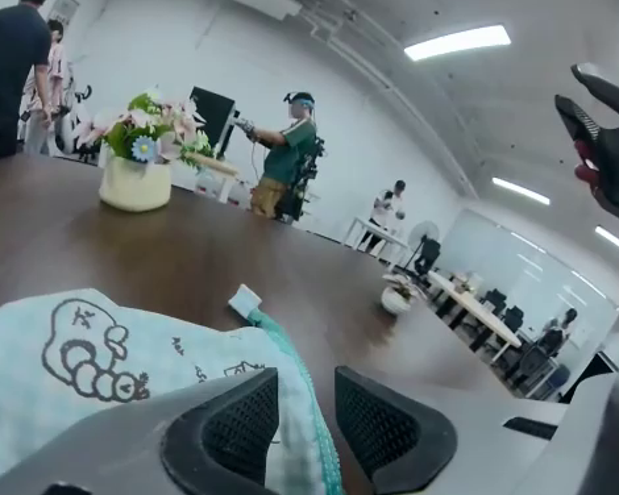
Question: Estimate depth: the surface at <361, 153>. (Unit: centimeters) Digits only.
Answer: 339.0

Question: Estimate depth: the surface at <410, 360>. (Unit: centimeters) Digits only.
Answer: 25.2

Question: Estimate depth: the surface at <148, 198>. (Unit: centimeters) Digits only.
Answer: 26.7

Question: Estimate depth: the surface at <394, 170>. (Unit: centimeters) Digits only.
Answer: 373.1

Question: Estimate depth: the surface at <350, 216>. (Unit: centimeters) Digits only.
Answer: 386.9

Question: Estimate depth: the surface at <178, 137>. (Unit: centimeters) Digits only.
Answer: 25.9

